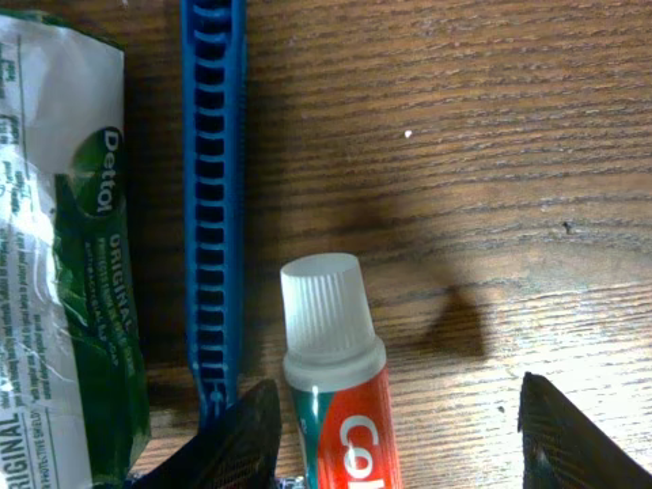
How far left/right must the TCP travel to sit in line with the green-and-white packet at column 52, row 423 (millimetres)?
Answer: Left 58 mm.
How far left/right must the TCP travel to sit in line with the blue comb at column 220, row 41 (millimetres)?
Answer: Left 31 mm.
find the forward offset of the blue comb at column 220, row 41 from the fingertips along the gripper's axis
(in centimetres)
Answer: 1.9 cm.
